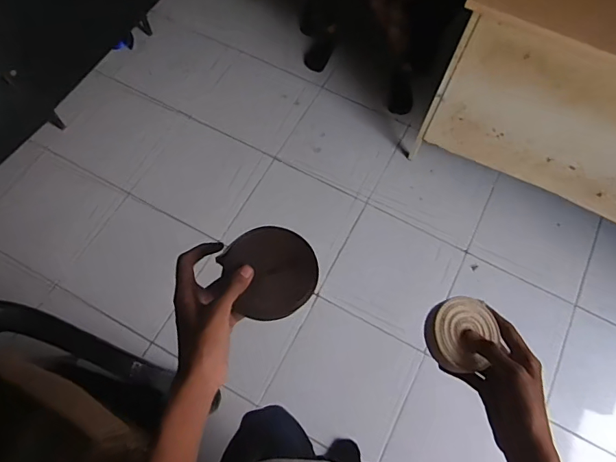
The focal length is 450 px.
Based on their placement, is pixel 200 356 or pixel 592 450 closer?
pixel 200 356

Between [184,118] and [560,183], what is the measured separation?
4.497 ft

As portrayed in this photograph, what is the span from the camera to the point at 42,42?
57.79 inches

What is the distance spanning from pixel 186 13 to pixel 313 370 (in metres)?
1.59

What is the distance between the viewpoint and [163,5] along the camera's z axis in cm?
196.7

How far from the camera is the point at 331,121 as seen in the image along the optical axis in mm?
1805

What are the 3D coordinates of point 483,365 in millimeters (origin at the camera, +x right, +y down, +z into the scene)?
(185, 141, 485)

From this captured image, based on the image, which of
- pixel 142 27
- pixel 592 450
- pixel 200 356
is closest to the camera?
pixel 200 356

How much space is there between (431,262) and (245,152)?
2.680 feet

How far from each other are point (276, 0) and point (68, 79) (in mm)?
974

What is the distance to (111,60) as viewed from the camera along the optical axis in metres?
1.80

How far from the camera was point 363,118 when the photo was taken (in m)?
1.83

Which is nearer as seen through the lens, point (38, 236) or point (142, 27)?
point (38, 236)

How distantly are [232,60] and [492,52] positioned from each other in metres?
1.00

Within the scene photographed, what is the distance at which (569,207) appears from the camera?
5.309ft

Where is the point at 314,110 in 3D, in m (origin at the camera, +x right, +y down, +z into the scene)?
(0.026, -0.481, 1.799)

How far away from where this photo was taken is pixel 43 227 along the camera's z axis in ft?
5.47

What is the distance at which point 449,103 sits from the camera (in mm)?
1425

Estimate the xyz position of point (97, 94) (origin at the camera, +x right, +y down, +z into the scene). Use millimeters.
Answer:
(-814, -529, 1733)

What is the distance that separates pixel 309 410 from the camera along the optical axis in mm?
1440

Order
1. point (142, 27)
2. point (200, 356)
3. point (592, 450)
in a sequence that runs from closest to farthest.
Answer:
point (200, 356) → point (592, 450) → point (142, 27)

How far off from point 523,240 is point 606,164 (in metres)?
0.40
